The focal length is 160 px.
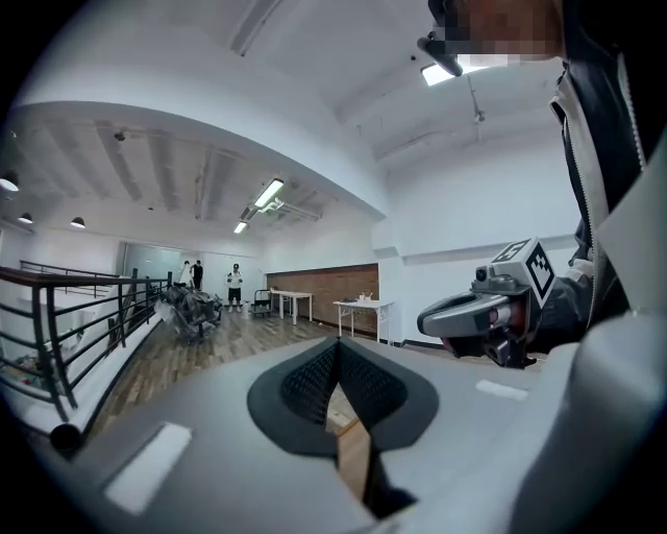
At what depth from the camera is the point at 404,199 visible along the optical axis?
95.19 inches

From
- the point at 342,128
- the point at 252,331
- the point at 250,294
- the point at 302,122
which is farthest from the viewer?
the point at 250,294

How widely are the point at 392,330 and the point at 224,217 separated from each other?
242.23 inches

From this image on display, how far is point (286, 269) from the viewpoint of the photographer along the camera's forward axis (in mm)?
5027

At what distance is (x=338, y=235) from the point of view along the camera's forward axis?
3.572 m

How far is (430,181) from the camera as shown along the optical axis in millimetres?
2122

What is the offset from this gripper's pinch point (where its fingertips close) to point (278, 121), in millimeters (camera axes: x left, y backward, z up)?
(543, -1016, 1360)

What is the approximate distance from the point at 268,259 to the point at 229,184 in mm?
3355

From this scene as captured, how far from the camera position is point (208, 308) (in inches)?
107.44

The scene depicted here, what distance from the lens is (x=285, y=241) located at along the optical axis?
17.157 ft

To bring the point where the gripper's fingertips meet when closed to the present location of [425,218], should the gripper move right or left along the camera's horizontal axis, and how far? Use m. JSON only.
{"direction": "right", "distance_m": 1.359}

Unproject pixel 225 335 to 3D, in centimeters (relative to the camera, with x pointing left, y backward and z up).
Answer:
(215.0, -252.1, -143.7)

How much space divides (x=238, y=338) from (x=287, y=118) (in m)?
3.368

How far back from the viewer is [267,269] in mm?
6032

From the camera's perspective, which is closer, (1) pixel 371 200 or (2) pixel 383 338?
(1) pixel 371 200

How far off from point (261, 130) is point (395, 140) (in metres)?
2.120

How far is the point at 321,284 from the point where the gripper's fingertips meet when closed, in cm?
390.2

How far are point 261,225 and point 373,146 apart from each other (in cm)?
454.1

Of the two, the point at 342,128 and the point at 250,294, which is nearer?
the point at 342,128

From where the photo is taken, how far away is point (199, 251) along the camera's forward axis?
4459mm

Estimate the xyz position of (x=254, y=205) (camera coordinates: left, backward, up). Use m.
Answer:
(1.908, -3.333, 1.304)

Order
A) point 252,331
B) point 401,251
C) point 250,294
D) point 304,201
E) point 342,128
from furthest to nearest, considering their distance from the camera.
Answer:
1. point 250,294
2. point 304,201
3. point 252,331
4. point 401,251
5. point 342,128

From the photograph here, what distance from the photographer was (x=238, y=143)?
0.941m

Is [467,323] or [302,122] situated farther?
[302,122]

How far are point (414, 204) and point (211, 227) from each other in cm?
620.9

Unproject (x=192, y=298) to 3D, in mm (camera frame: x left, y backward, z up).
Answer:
(3026, -2575, -786)

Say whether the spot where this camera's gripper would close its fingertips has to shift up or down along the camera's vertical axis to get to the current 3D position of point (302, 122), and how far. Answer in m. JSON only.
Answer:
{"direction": "up", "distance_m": 1.538}
